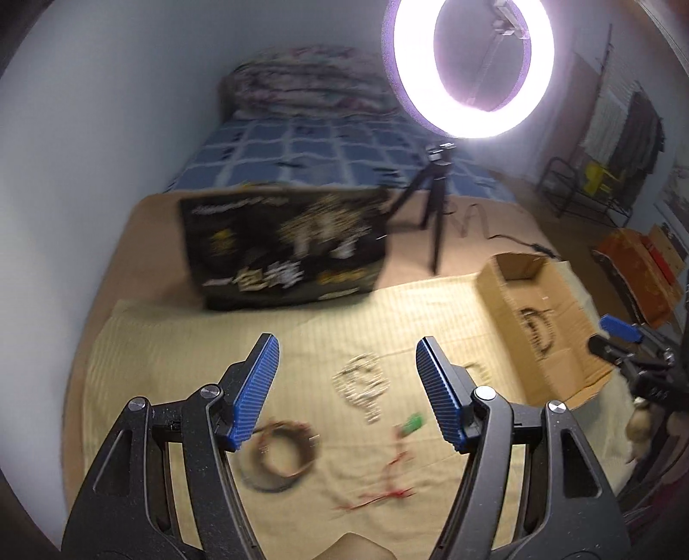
(1) Identify the one closer to the camera: the spot at (376, 434) or the spot at (212, 391).
1: the spot at (376, 434)
2: the spot at (212, 391)
Solution: 2
(2) Identify the one closer to the camera: the spot at (417, 59) or the spot at (347, 139).
1: the spot at (417, 59)
2: the spot at (347, 139)
Solution: 1
(3) Identify the one closer to the camera: the spot at (198, 339) or the spot at (502, 197).
1: the spot at (198, 339)
2: the spot at (502, 197)
Solution: 1
(4) camera to the spot at (437, 262) distance pls
1: 25 cm
2: 41 cm
Solution: 2
(5) How far from the spot at (212, 391) is the spot at (376, 434)?
1: 75 cm
2: 41 cm
3: 22 cm
4: 12 cm
Solution: 3
